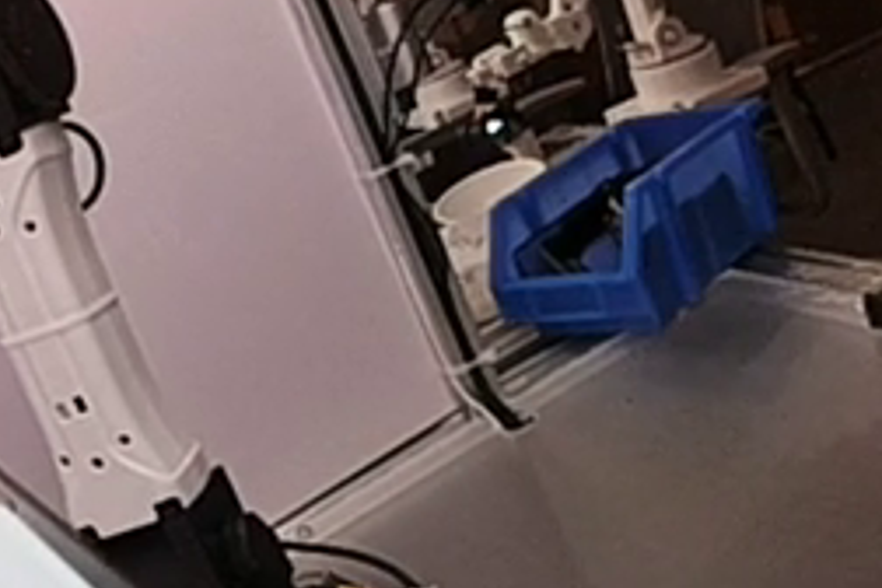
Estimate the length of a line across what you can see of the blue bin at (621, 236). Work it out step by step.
True size ~ 24.7 cm
Edges: (490, 249), (774, 207)
Size in the image = sqrt((774 - 490)**2 + (249 - 207)**2) = 287 px
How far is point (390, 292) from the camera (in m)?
0.849
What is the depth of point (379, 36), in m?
0.785
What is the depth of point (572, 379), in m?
0.887
